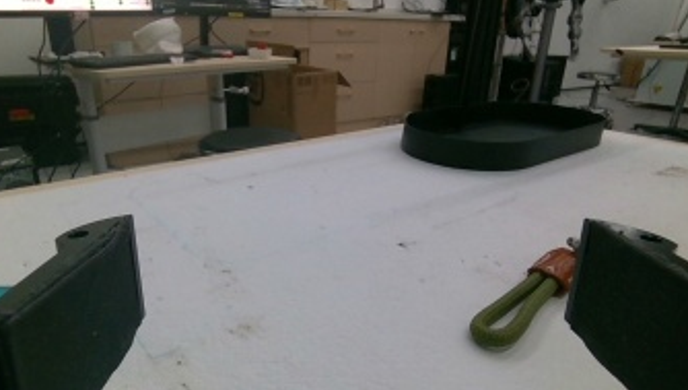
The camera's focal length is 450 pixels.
Looking at pixel (64,54) and pixel (612,215), the camera sits closer to pixel (612,215).
The scene depth at pixel (342,50) is 2952 millimeters.
The scene depth at pixel (629,192) is 428 millimeters.
Judging by eye, pixel (73,186) is 384 millimeters from the camera.
From the viewpoint of this photo, pixel (670,19) is 3750 millimeters away.
From where the picture was taken, pixel (132,174) is about 428 millimeters away.
